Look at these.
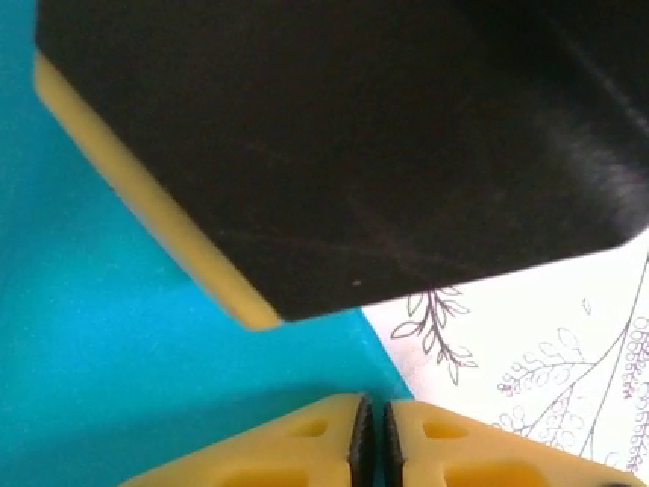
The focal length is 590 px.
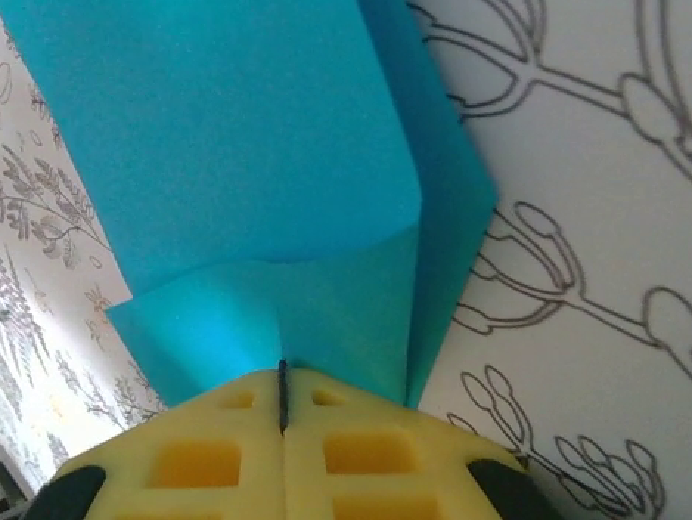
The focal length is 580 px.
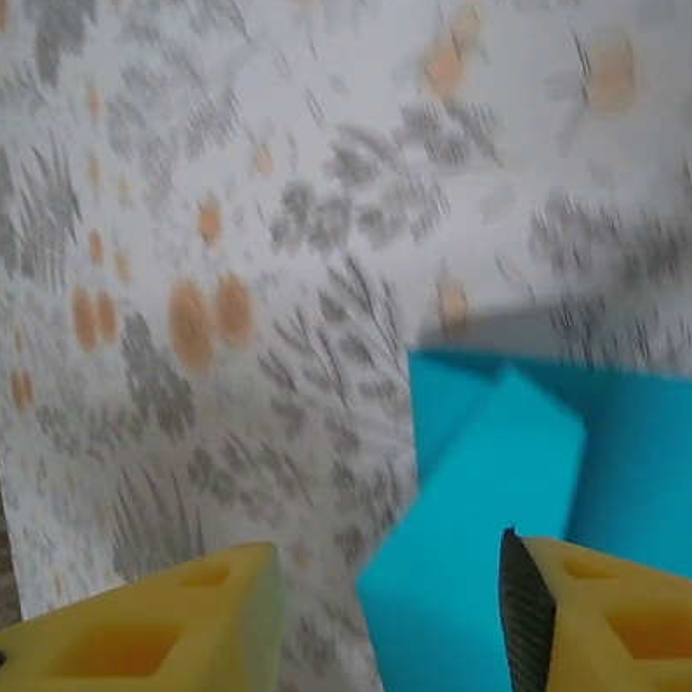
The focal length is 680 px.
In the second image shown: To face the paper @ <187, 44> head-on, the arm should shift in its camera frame up.
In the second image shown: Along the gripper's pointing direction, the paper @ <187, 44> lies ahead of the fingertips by 0.014 meters.
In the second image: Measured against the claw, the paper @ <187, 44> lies left.
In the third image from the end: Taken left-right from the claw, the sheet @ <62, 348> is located 0.048 meters to the left.
